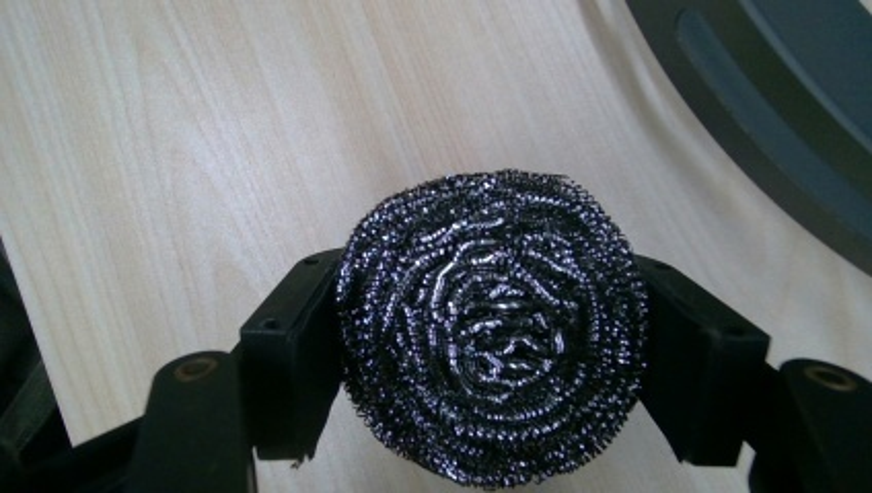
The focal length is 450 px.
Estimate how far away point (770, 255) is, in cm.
14.6
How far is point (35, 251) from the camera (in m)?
0.15
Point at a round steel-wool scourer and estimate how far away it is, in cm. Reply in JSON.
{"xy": [492, 288], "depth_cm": 6.3}
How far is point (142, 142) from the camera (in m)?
0.15
